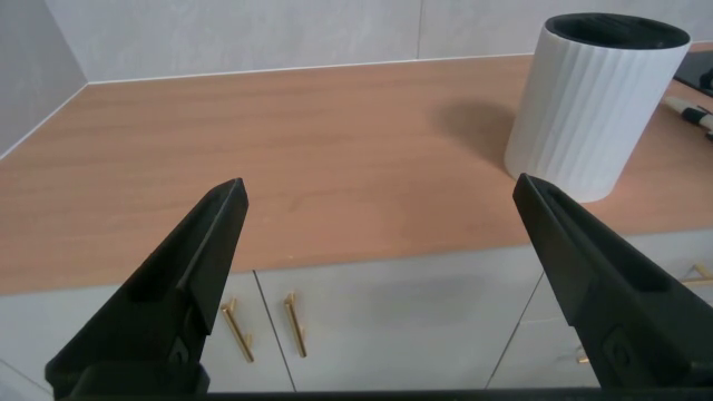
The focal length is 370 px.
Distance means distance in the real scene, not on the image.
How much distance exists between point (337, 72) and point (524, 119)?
0.497 metres

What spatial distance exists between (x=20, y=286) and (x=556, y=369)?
3.087 ft

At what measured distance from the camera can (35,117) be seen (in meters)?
0.675

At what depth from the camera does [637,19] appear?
1.387 feet

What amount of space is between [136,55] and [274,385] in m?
0.758

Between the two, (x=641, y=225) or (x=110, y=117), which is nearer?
(x=641, y=225)

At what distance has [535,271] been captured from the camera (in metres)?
0.498

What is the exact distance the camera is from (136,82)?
826mm

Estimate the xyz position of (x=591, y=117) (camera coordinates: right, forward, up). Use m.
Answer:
(0.262, 0.397, 0.096)

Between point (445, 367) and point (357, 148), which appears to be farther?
point (445, 367)

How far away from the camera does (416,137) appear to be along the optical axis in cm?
60.0

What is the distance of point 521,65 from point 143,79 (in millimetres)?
886

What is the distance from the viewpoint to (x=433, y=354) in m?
0.642

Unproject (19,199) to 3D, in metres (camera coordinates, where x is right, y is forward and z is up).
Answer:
(-0.465, 0.499, 0.006)

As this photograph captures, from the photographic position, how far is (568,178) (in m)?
0.449

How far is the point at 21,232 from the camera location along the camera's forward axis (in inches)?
17.67

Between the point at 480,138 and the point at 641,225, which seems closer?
the point at 641,225
